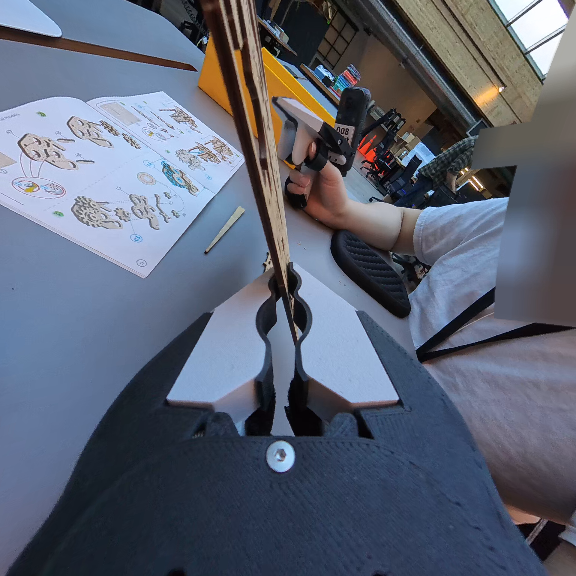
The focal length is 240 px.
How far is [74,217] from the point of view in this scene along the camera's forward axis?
0.538 feet

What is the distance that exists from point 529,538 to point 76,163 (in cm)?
66.5

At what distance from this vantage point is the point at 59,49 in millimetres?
260

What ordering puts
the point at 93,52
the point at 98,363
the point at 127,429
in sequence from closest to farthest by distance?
the point at 127,429, the point at 98,363, the point at 93,52

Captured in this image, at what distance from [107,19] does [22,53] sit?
0.811 feet

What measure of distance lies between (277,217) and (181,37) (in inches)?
29.49

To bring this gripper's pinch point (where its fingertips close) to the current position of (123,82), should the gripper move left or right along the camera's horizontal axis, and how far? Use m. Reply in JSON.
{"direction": "left", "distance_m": 0.203}

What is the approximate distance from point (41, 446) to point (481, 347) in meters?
0.42

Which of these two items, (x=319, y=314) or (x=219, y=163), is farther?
(x=219, y=163)

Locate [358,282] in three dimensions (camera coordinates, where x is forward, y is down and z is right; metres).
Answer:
(0.380, -0.008, 0.111)

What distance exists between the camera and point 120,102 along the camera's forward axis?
10.44 inches

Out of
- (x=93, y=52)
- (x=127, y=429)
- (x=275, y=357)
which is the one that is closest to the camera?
(x=127, y=429)

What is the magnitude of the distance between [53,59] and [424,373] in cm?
41.1

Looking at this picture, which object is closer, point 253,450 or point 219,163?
point 253,450

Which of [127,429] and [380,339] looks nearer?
[127,429]

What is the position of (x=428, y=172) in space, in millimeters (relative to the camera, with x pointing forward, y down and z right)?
(2739, -1304, 1590)

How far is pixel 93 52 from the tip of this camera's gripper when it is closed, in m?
0.39

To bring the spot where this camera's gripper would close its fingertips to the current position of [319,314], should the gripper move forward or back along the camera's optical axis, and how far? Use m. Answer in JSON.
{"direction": "back", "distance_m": 0.058}

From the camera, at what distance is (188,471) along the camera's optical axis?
0.158 ft

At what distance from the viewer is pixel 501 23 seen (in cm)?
487.0

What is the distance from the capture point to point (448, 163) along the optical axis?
8.526 feet

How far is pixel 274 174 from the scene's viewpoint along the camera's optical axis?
0.406 feet

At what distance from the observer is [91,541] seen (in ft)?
0.13

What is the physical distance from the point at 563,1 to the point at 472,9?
284.3 centimetres

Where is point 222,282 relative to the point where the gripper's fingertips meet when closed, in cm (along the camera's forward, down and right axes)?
(6.0, 0.9, -5.7)

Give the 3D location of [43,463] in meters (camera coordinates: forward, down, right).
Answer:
(0.099, 0.072, -0.100)

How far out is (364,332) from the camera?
8.6cm
